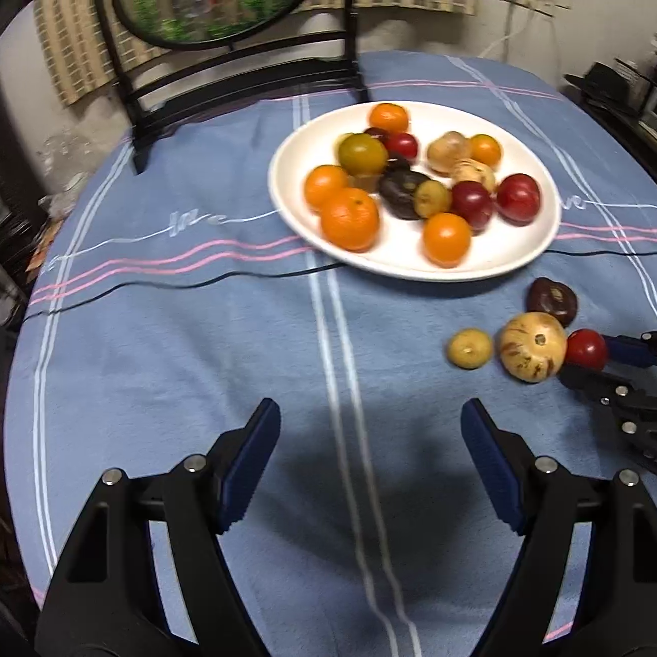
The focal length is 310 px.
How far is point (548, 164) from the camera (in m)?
0.286
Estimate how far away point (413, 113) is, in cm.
29.4
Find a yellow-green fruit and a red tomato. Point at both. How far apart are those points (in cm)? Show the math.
Yellow-green fruit: pixel (469, 349), depth ≈ 17.6 cm
Red tomato: pixel (587, 347), depth ≈ 16.0 cm
Gap in the image plane ≈ 7.8 cm
Depth gap = 17.6 − 16.0 = 1.6 cm
Total distance = √(gap in the image plane² + depth gap²) = √(7.8² + 1.6²) = 8.0 cm
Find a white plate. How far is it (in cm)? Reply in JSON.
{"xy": [505, 247], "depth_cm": 22.2}
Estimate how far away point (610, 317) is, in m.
0.202
